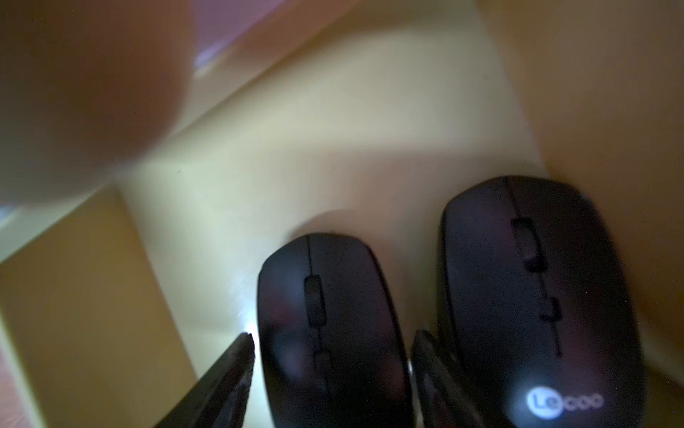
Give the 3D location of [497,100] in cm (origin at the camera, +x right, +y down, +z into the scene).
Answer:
(7.1, -4.5, 10.4)

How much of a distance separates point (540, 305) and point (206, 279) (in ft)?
0.473

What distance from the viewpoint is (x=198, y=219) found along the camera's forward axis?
0.415ft

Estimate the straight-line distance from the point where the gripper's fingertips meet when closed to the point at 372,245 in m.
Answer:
0.042

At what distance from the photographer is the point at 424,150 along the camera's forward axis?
0.358 feet

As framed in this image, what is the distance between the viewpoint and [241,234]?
0.405 ft

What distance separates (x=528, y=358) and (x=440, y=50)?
11.4 centimetres

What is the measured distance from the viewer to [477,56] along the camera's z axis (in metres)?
0.104

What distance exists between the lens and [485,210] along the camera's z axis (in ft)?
0.280

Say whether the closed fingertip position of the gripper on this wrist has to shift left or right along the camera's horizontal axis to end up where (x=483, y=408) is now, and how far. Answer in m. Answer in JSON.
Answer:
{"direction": "right", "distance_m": 0.036}

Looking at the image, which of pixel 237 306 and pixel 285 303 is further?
pixel 237 306

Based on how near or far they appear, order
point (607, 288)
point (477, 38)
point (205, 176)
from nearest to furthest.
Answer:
point (607, 288) → point (477, 38) → point (205, 176)

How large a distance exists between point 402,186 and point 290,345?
77 mm

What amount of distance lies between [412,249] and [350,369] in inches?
2.10

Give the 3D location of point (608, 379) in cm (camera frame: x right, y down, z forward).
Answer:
(8.0, 4.6, 7.0)

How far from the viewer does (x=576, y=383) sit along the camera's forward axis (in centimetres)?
7.1

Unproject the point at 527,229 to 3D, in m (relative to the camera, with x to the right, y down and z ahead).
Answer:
(0.065, 0.006, 0.081)

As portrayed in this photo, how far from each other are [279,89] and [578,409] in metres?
0.152

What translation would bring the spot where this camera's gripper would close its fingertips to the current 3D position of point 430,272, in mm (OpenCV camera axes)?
(43, -24, 14)

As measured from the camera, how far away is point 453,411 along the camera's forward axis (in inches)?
2.58

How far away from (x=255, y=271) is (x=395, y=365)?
0.077 m

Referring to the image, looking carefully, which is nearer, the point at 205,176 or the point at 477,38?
the point at 477,38

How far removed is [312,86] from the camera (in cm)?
11.3

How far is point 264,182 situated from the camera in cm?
12.0

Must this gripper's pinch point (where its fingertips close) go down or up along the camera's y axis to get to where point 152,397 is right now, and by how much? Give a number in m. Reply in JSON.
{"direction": "down", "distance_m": 0.027}

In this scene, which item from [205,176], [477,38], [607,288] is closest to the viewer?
[607,288]

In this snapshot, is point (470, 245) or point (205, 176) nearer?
point (470, 245)
